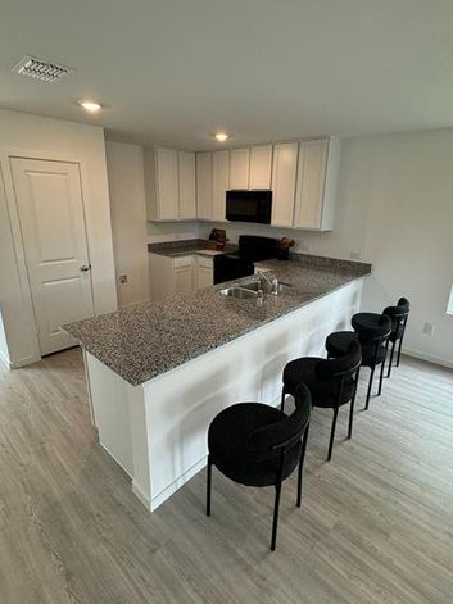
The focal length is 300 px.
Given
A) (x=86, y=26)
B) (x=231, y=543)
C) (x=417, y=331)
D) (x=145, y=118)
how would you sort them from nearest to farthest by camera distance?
1. (x=86, y=26)
2. (x=231, y=543)
3. (x=145, y=118)
4. (x=417, y=331)

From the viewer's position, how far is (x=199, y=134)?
3425 millimetres

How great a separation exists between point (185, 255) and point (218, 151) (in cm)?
166

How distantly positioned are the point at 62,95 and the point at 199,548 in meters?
3.11

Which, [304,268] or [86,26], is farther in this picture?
[304,268]

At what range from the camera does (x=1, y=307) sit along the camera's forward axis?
120 inches

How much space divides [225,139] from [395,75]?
2349 millimetres

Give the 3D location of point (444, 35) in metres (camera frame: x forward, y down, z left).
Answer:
(1.23, -1.18, -0.96)

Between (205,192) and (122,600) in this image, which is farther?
(205,192)

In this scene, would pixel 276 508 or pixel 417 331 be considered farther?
pixel 417 331

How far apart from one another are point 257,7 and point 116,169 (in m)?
3.65

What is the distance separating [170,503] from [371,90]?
9.59 ft

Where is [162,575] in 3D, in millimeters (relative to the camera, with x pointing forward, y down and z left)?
(1558, 1304, 302)

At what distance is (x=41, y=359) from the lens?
3.43 m

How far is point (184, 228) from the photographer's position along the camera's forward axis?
540 cm

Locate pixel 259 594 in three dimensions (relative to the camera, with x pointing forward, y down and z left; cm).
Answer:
(148, 134, -16)

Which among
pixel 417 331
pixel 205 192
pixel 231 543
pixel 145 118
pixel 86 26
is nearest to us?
pixel 86 26

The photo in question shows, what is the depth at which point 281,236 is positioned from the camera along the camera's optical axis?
434 centimetres

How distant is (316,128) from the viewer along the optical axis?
9.90ft

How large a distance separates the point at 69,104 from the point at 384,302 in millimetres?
3817

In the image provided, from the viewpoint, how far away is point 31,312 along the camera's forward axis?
10.7 feet

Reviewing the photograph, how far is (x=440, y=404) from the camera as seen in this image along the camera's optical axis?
2.75 m

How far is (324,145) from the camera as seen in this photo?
3.37 m
